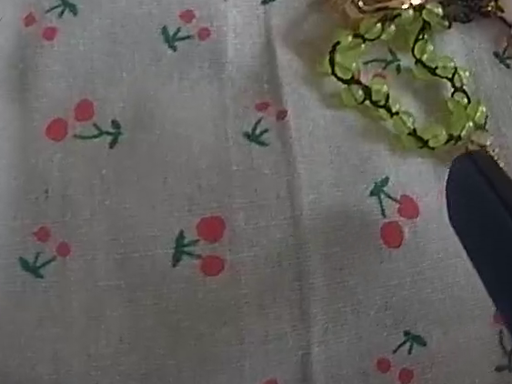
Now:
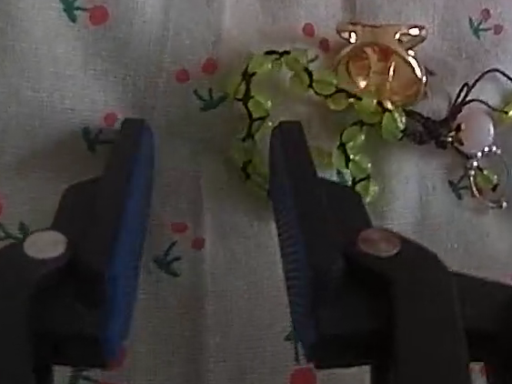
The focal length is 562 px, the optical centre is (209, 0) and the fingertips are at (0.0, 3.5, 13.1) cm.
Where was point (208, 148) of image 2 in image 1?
[276, 35]
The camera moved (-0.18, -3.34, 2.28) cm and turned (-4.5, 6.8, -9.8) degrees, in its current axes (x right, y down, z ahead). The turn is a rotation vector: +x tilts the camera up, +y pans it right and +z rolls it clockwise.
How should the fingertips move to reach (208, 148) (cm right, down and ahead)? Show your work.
Same point in image 1: (276, 35)
Lens distortion: small
With the camera's turn undone = (276, 35) rotated by (4.5, -6.8, 9.8) degrees = (206, -4)
Parallax in y = -4 − 148 = -152 px
Pixels from centre = -4 − 0 = -4 px
Depth = (focal length × move down − pixels from centre × move ahead) / parallax = (562 × (-3.34) − (-4) × 2.28) / (-152) = (-1877.08 − (-9.12)) / (-152) = -1867.96 / (-152) = 12.3 cm
Right of the camera = (x − centre x) × depth / focal length = (208 − 209) × 12.3 / 562 = 0.0 cm
Down from the camera = (y − centre y) × depth / focal length = (148 − 0) × 12.3 / 562 = 3.2 cm
From the fingertips = (right, down, depth) − fingertips = (0.0, 3.2, 12.3) − (0.0, 3.5, 13.1) = (0.0, -0.3, -0.8) cm
Between the fingers? yes
